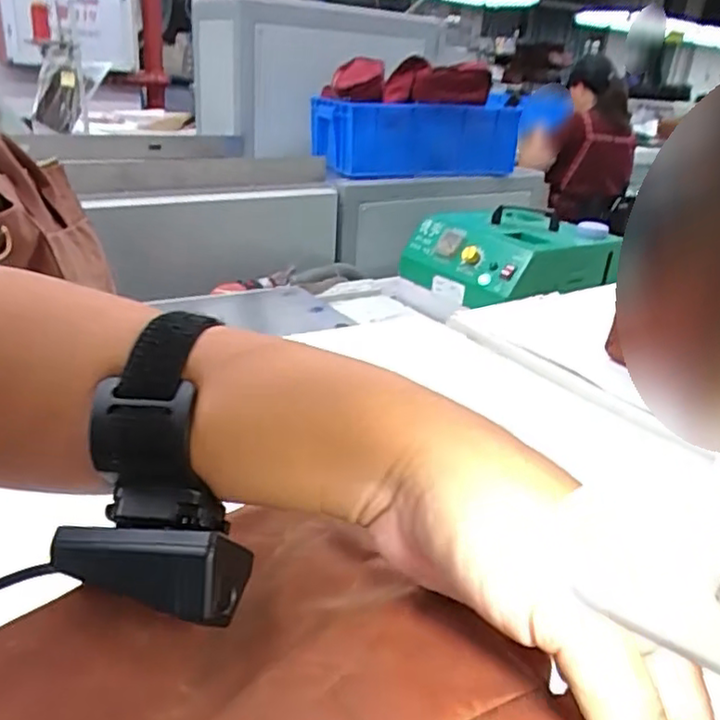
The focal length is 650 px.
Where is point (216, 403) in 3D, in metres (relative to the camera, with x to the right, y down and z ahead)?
(-0.049, 0.015, 0.221)

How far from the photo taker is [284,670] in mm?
222

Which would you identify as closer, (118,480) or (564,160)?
(118,480)

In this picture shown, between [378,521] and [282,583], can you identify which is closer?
[378,521]

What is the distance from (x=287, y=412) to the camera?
214 mm

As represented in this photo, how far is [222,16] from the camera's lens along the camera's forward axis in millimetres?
1758

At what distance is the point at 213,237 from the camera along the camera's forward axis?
1.274m

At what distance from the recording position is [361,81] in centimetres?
162.0

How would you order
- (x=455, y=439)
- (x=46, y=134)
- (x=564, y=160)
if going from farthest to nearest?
(x=564, y=160) → (x=46, y=134) → (x=455, y=439)

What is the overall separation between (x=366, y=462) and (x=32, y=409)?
12.6 cm

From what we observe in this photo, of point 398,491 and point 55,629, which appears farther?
point 55,629

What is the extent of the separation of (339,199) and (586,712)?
1.328 metres

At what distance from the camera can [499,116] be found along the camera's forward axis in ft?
5.335

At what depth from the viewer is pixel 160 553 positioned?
229mm

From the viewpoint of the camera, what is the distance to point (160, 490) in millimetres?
236

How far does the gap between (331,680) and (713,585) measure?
0.149 m

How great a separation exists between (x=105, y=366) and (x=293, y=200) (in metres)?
1.093

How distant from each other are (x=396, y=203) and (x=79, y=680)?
1400mm

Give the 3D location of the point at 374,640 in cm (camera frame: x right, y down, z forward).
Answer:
(0.5, 9.5, 22.1)

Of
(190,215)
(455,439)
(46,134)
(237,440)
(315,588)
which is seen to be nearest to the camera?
(455,439)

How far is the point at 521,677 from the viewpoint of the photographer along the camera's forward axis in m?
0.213

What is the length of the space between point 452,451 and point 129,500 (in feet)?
0.402

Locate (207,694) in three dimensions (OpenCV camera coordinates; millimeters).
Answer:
(-54, 119, 233)
